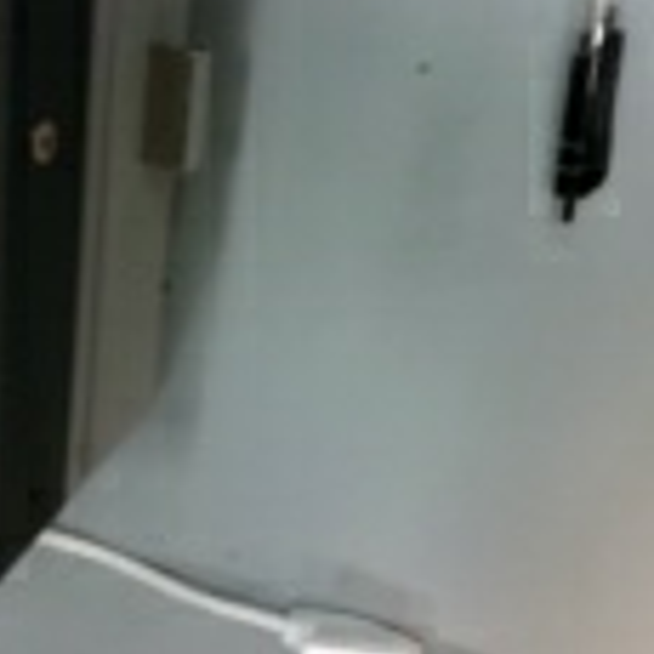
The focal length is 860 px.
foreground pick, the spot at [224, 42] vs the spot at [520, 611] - The spot at [224, 42].
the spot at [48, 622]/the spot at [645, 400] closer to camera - The spot at [645, 400].
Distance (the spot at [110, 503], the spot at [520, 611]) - 18 cm.
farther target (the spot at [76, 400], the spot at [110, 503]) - The spot at [110, 503].
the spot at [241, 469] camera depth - 35 cm.
